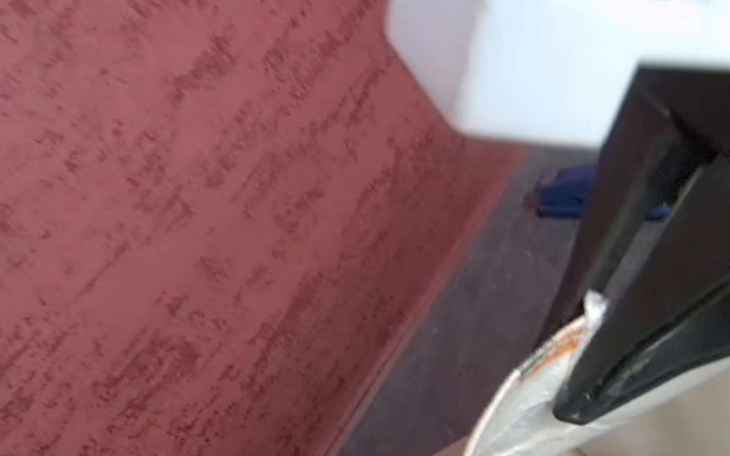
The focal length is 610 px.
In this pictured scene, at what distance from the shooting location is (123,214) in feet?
1.629

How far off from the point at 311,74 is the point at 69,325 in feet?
0.926

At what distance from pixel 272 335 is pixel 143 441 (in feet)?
0.449

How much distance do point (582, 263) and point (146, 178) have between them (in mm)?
417

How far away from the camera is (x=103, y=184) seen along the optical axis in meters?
0.487

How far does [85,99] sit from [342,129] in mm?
225

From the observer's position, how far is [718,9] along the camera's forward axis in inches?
3.08

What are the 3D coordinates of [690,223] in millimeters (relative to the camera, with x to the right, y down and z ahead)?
(70, -1, 124)

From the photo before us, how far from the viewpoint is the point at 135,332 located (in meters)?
0.508

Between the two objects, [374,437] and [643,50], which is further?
[374,437]

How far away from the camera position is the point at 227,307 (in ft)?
1.825

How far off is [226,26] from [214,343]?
0.244 m

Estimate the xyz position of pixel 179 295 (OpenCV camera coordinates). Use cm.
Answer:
(-14.7, 5.6, 52.9)

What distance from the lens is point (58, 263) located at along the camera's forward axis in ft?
1.544

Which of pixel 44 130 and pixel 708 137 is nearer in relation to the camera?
pixel 708 137

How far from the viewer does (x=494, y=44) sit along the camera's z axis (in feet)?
0.237

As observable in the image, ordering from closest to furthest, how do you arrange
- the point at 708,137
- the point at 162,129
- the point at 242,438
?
the point at 708,137
the point at 162,129
the point at 242,438

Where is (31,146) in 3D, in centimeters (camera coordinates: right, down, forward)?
(-21.4, -4.5, 45.6)

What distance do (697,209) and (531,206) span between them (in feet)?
1.969

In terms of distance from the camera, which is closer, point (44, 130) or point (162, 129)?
point (44, 130)

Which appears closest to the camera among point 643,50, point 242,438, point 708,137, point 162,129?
point 643,50

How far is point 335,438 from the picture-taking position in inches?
25.51

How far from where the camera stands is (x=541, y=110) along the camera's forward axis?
8.0 centimetres
